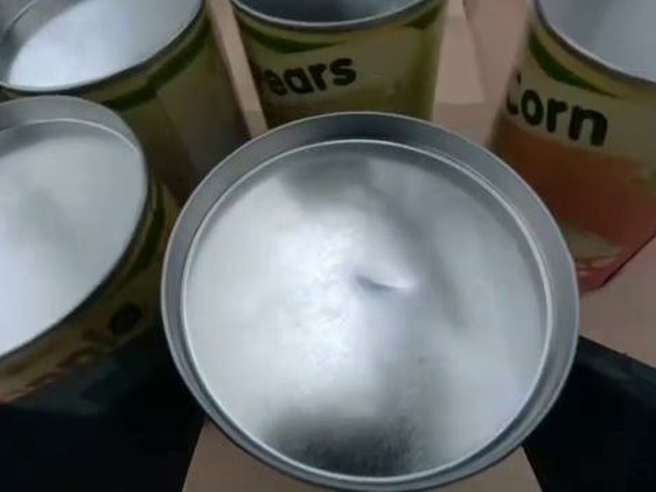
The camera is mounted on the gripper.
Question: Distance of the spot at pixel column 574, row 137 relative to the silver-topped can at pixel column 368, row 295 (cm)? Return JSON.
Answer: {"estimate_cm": 7.2}

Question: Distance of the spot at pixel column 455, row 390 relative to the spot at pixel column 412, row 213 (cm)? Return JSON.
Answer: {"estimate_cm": 3.4}

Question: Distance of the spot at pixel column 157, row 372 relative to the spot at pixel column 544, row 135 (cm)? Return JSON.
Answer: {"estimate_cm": 10.9}

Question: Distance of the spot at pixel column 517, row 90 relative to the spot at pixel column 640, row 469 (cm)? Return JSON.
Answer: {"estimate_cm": 9.5}

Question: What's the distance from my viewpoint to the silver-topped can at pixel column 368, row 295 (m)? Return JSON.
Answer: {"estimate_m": 0.081}

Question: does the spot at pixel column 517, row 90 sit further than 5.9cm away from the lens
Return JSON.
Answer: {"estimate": true}

